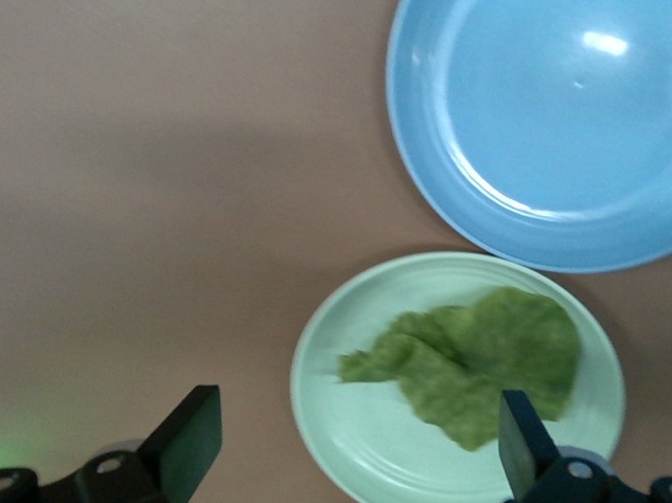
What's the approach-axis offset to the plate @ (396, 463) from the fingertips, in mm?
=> Approx. 145mm.
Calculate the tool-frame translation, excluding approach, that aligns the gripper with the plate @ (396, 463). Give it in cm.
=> It's 1.4cm to the right and 10.6cm down in the gripper's frame.
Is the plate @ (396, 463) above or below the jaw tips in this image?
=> The plate @ (396, 463) appears below the jaw tips in the image.
